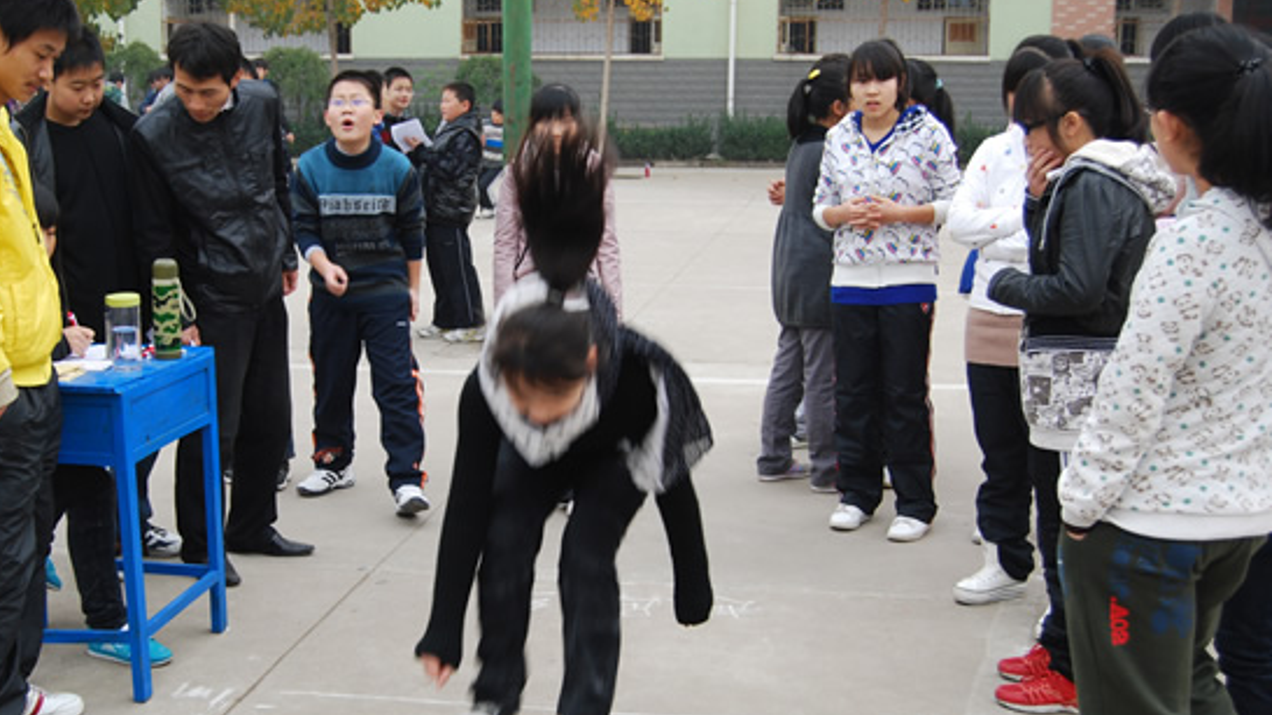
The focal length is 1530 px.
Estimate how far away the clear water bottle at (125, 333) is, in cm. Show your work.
Opposite edges: (123, 292), (125, 365)
Real span ~ 20.9 cm
Apparent span = sqrt((125 - 123)**2 + (365 - 292)**2) = 73 px
Depth = focal length * real span / apparent span = 1530 * 20.9 / 73 = 438.0 cm
